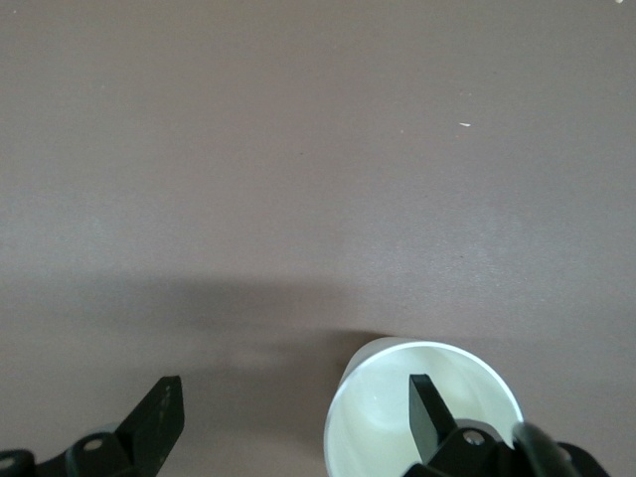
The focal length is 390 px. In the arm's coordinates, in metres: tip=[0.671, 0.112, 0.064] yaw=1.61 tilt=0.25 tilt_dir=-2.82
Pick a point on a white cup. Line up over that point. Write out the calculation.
White cup: pixel (370, 442)
Where the gripper would land: (309, 353)
Offset right in the image ≈ 0.033 m
Offset up in the image ≈ -0.043 m
Image right, in the arm's axes = (cos(yaw), sin(yaw)) = (cos(1.61), sin(1.61)) = (-0.039, 0.999)
Image up, in the arm's axes = (-sin(yaw), cos(yaw)) = (-0.999, -0.039)
Move = offset right * image right + offset up * image up = 0.033 * (-0.039, 0.999) + (-0.043) * (-0.999, -0.039) = (0.042, 0.035) m
Goal = tip + move = (0.671, 0.112) + (0.042, 0.035) = (0.713, 0.147) m
Length of the move = sqrt(0.042^2 + 0.035^2) = 0.055 m
Already lined up (within 0.02 m)? 0.055 >= 0.02, so no
